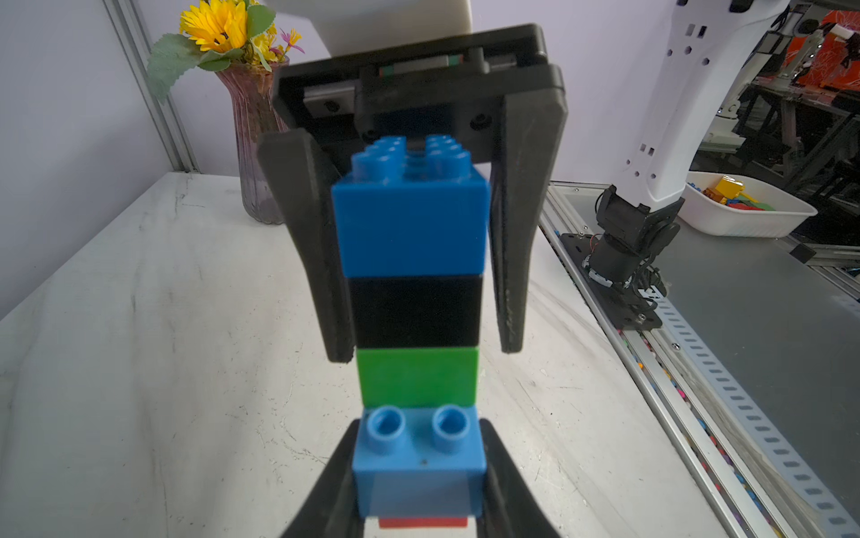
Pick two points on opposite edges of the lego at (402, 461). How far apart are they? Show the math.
Physical size ≈ 3.2 cm
Endpoints: (352, 462), (485, 461)
Size in the image = sqrt((485 - 352)^2 + (462 - 461)^2) = 133 px
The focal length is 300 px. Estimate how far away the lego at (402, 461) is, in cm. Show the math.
Depth = focal length * physical size / size in the image = 300 * 3.2 / 133 = 7.2 cm
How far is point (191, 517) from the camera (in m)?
0.23
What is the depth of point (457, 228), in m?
0.07
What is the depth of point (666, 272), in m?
0.54
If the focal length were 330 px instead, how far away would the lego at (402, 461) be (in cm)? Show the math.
Depth = focal length * physical size / size in the image = 330 * 3.2 / 133 = 7.9 cm
